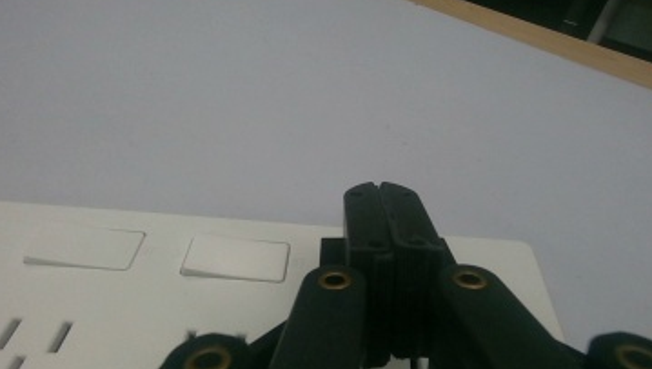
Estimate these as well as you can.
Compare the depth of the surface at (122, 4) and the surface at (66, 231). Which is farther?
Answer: The surface at (122, 4)
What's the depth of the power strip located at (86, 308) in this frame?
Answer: 10.4 centimetres
